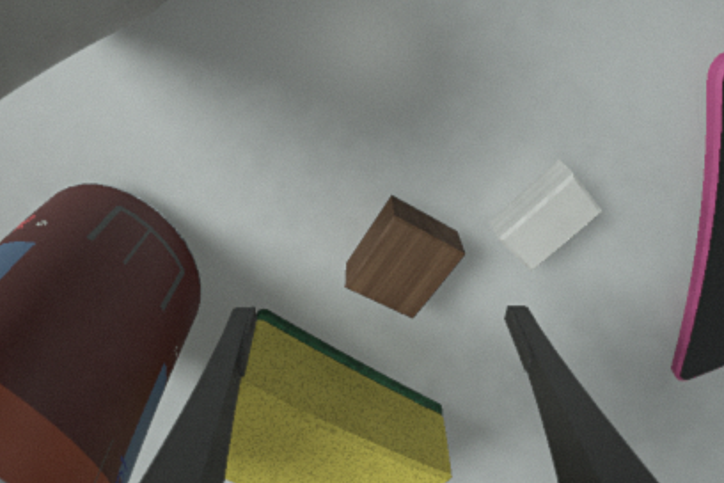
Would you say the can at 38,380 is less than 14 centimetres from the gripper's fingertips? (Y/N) Y.
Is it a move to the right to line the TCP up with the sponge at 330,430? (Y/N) N.
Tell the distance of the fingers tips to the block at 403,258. Approximately 2.6 centimetres.
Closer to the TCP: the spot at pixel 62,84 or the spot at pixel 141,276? The spot at pixel 141,276 is closer.
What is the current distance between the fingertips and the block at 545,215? Something like 5.9 centimetres.
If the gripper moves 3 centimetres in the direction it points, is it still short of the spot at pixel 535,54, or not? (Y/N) Y.
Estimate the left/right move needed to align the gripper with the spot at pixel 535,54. From here, 4.6 centimetres to the right.
